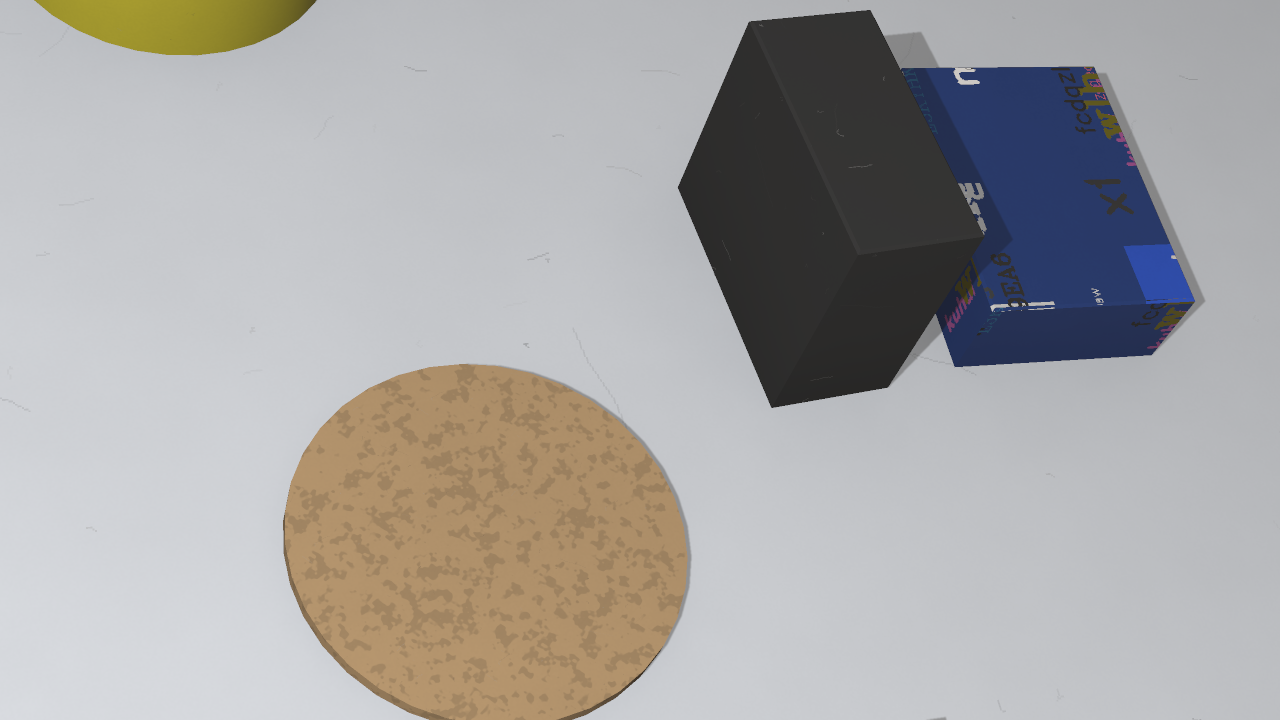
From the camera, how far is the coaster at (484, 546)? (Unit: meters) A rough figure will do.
0.53 m.
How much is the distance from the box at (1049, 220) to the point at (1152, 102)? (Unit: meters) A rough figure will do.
0.11 m.
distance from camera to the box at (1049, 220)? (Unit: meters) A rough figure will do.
0.61 m.
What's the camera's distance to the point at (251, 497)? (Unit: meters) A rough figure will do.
0.53 m.
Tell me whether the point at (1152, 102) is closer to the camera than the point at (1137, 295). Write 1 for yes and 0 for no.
0
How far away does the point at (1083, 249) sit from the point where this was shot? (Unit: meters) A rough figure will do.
0.61 m.
